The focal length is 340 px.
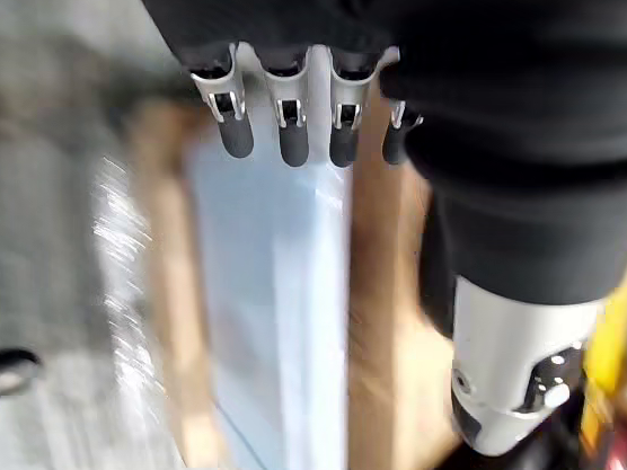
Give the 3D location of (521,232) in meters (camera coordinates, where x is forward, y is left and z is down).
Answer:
(0.062, -0.039, 0.000)

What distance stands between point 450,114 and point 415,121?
0.072 meters

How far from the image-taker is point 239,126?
14.7cm

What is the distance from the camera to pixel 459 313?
9.5 cm

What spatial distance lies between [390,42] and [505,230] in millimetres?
44

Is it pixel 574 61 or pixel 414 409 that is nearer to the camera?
pixel 574 61

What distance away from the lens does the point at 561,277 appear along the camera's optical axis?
0.065 metres

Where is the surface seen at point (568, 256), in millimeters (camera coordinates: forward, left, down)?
(61, -48, 4)

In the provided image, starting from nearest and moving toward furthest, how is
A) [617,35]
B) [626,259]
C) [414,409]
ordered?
[617,35] → [626,259] → [414,409]

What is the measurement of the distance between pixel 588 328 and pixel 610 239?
1.09 inches

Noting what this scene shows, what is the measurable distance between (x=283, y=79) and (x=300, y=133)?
0.025 metres

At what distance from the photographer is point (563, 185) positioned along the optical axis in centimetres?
5.2

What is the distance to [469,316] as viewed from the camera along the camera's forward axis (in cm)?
8.9

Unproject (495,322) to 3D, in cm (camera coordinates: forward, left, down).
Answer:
(8.2, -4.5, 2.2)

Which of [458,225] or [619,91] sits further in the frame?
[458,225]

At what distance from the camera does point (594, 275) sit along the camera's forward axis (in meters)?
0.063

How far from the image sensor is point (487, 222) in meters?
0.067

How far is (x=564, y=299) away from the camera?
0.068 meters

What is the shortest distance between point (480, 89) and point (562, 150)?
0.051 feet

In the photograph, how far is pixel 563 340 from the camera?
75 millimetres

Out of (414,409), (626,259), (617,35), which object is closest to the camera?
(617,35)

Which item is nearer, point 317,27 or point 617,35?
point 617,35
